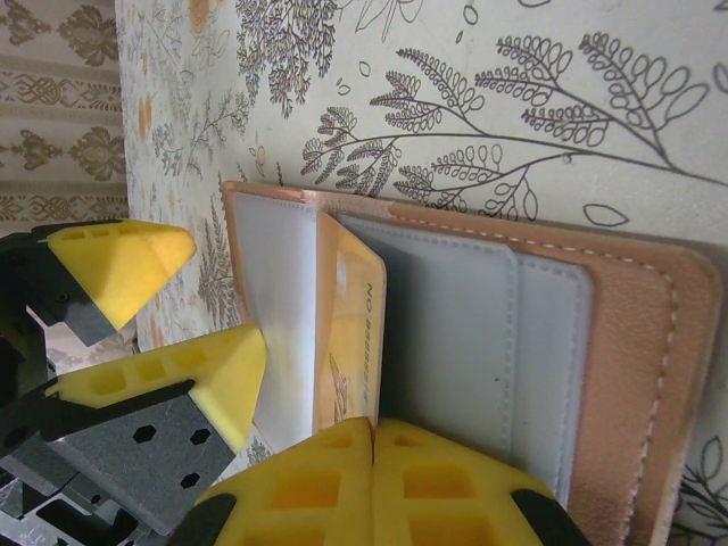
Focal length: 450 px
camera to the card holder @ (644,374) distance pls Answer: Maybe 2.3 in.
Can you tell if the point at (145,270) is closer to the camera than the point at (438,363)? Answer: Nope
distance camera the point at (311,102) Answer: The depth is 5.2 in.
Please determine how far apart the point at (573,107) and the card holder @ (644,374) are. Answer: 1.5 in
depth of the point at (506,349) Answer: Depth: 2.9 in.
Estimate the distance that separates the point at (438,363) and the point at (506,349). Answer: I'd say 0.7 in.
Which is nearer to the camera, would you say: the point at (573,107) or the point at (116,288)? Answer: The point at (573,107), by the look of it.
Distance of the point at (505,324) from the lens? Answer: Looks like 2.9 in.
